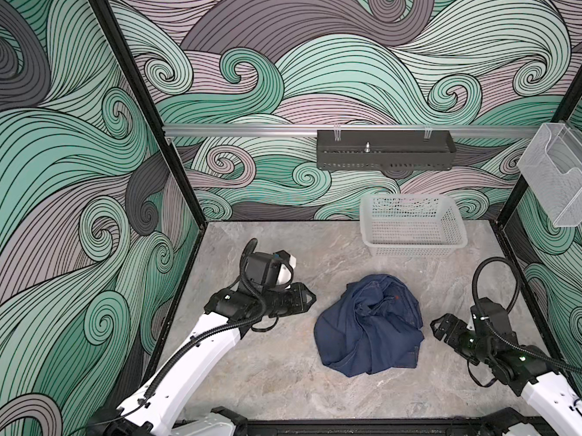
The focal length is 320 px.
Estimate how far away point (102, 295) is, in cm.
76.1
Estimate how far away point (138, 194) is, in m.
0.900
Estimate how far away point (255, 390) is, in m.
0.838
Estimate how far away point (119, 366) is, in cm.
81.1
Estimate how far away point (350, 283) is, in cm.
104.6
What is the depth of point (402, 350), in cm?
84.7
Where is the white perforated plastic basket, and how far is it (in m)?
(392, 224), 1.239 m
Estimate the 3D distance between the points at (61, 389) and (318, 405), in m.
0.555
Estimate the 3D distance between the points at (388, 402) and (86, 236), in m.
0.824
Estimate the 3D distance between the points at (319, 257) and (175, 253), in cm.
50.0
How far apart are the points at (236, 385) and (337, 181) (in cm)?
73.9
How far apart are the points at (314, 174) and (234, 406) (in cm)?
77.3
